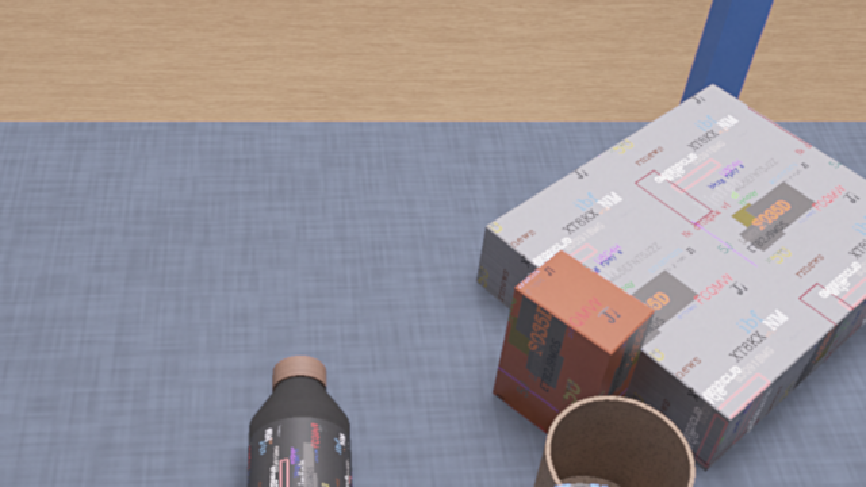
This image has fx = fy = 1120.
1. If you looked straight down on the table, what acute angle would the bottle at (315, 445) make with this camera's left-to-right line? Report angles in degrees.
85 degrees
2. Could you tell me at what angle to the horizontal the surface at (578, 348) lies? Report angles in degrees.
90 degrees
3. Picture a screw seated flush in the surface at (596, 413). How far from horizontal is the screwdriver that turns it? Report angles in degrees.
0 degrees
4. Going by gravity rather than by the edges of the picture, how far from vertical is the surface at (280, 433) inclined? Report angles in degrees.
69 degrees
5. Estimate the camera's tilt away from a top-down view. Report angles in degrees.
44 degrees
